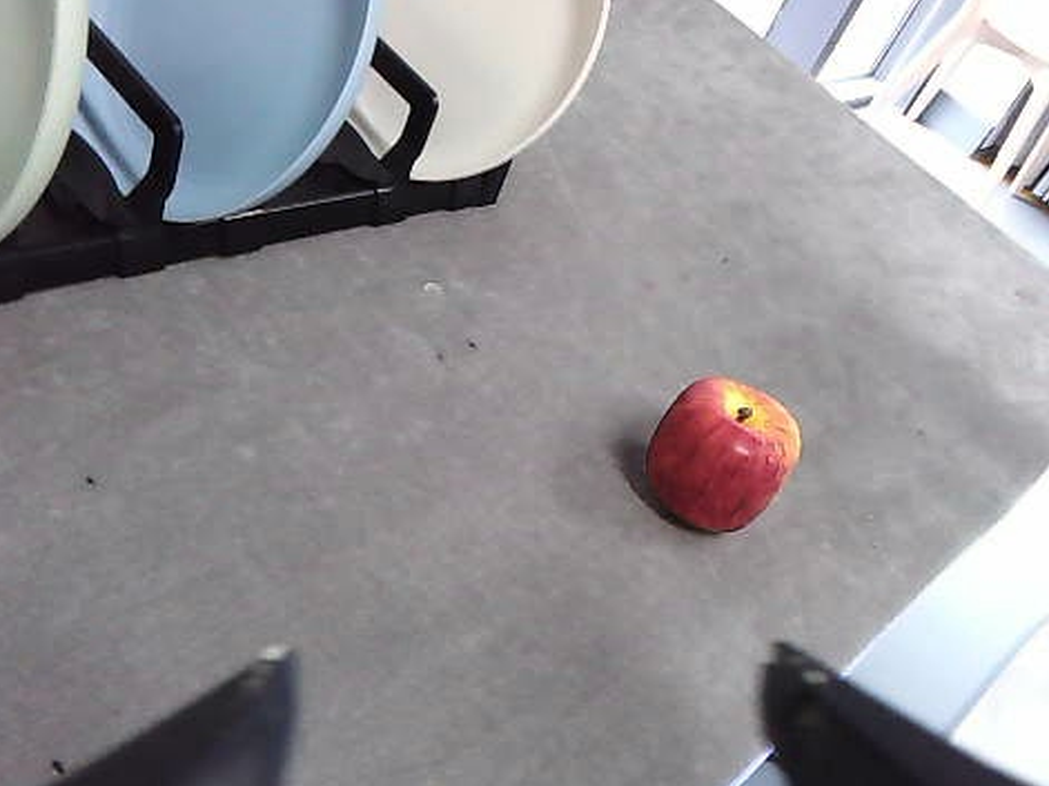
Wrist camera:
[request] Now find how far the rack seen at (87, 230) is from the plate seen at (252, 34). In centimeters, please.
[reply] 12.6 cm
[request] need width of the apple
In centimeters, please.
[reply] 6.5 cm
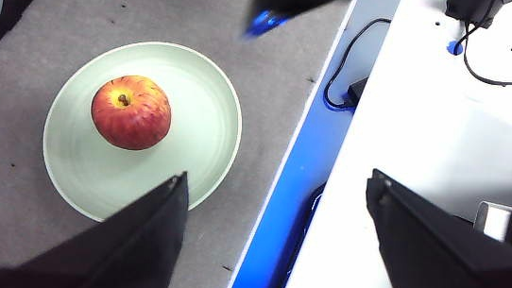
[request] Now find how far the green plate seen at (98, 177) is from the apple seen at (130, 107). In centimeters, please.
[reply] 10.5 cm
